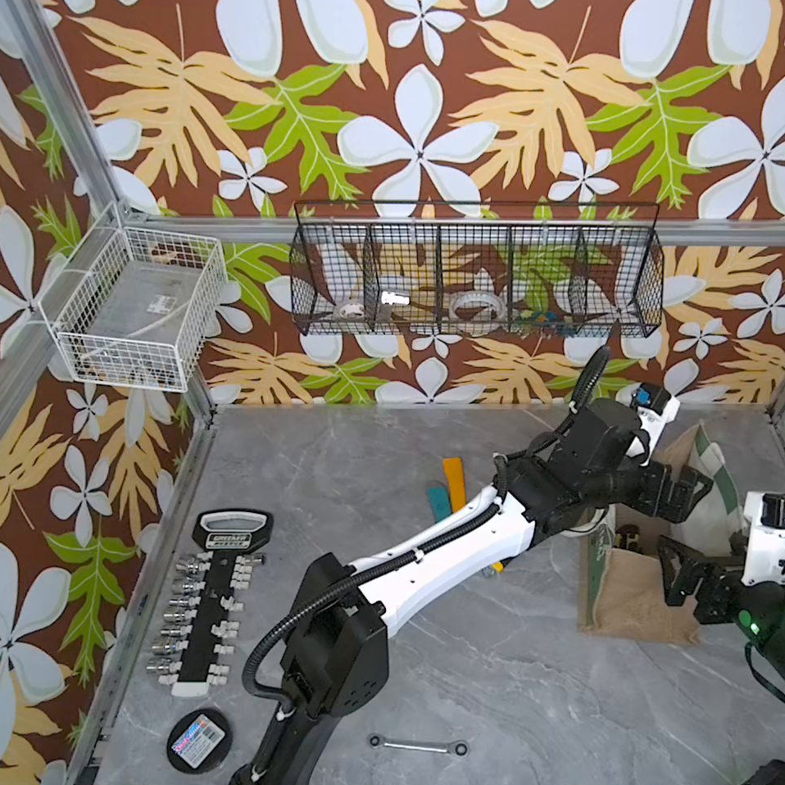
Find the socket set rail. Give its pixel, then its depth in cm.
(186, 655), 89.6 cm
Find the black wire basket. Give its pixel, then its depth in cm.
(525, 267), 97.9 cm
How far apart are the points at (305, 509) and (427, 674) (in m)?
0.375
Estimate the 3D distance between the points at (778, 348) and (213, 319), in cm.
106.9
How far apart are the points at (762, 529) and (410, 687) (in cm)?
54.2
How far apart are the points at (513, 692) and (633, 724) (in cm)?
17.3
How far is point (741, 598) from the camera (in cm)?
58.1
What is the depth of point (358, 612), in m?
0.540
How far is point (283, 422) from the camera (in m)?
1.209
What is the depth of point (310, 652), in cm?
53.6
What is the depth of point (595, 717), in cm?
85.3
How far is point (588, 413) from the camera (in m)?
0.604
